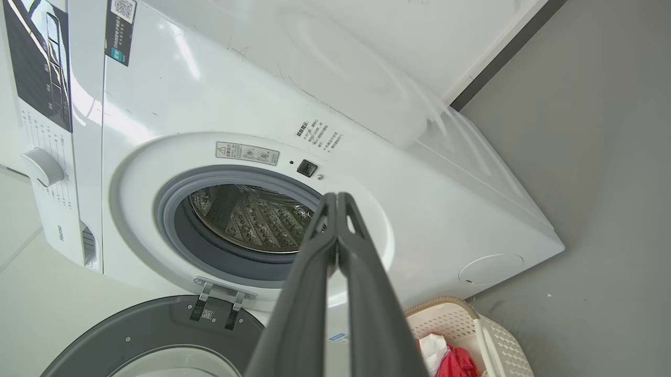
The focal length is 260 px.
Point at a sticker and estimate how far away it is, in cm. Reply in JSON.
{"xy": [229, 151], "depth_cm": 34.1}
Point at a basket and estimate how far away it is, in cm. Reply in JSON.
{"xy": [446, 317], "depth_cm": 49.5}
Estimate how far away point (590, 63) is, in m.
0.55
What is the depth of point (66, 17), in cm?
23.1
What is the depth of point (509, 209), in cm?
40.0
